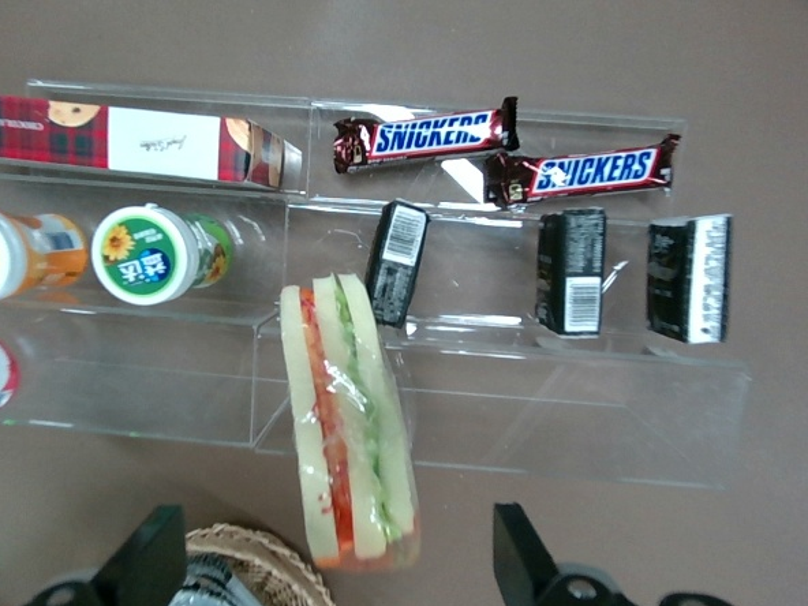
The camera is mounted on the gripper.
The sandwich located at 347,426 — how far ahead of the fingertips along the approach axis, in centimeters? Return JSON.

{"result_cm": 8.9}

